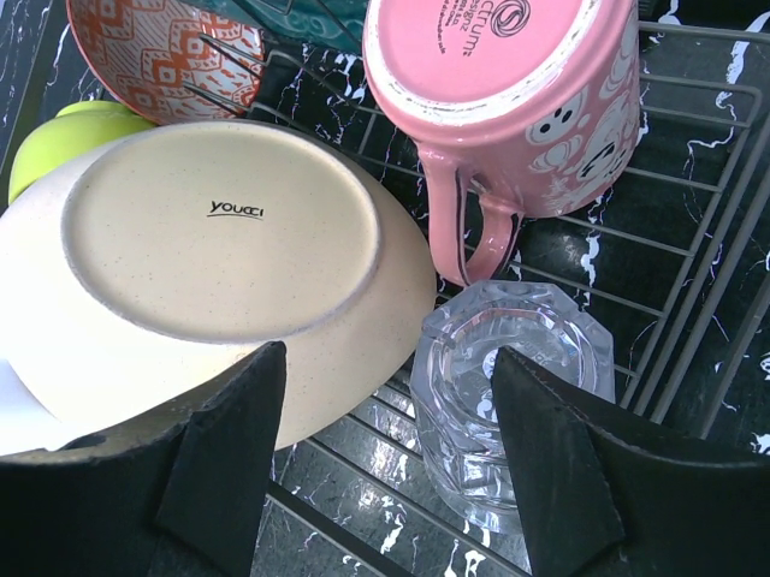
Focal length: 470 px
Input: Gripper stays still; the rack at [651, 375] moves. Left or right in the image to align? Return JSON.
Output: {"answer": "left"}
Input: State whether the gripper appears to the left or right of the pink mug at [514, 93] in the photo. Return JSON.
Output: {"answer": "left"}
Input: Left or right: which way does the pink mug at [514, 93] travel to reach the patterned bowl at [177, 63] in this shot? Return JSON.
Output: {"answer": "left"}
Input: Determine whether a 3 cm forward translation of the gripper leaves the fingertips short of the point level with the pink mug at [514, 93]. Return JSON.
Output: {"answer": true}
